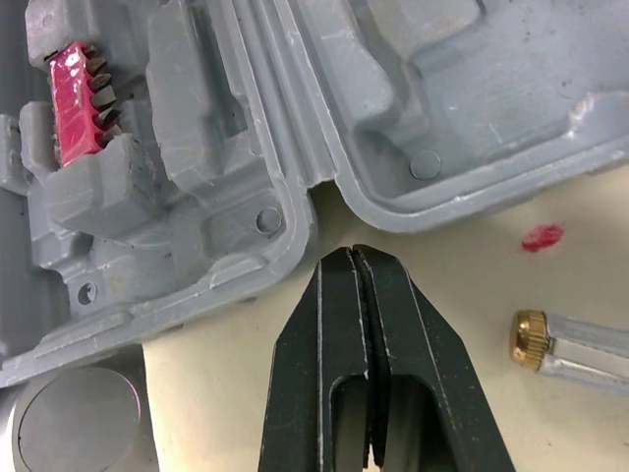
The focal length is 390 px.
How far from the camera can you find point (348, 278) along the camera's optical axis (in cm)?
7.9

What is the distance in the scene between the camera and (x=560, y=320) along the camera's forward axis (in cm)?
8.5

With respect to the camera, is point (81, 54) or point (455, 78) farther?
point (81, 54)

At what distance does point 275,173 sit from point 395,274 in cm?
3.7

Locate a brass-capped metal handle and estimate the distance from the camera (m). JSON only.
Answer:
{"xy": [550, 344], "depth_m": 0.085}

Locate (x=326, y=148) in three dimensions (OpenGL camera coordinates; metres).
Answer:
(0.003, 0.021, -0.093)

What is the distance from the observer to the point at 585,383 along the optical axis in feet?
0.27

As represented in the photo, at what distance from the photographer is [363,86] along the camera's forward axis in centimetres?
9.6

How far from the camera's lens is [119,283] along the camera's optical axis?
12.3 centimetres

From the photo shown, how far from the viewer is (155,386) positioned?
0.395 feet

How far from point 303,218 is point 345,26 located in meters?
0.05

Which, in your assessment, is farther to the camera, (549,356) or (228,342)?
(228,342)

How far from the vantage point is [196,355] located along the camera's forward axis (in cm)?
11.7

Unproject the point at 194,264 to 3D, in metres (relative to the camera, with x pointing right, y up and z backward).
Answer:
(-0.036, -0.008, -0.115)

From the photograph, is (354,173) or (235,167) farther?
(235,167)

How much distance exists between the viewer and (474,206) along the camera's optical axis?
0.08 metres

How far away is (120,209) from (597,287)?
0.13 meters

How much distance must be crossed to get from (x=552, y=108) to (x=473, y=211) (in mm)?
33
